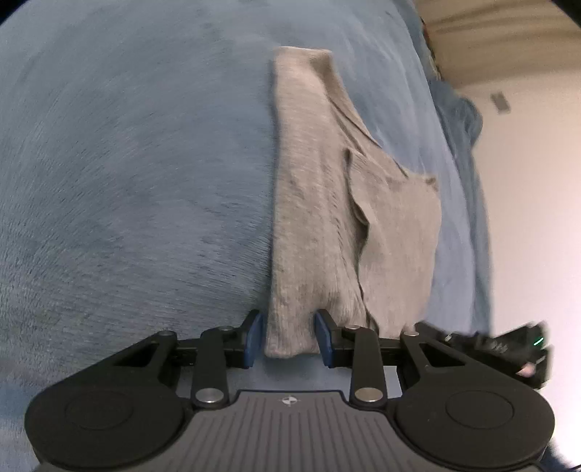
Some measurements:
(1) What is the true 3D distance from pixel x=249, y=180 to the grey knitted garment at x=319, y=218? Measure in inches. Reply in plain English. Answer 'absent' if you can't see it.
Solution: Just about 1.9 inches.
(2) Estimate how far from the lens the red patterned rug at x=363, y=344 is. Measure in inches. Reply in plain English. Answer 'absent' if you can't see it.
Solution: absent
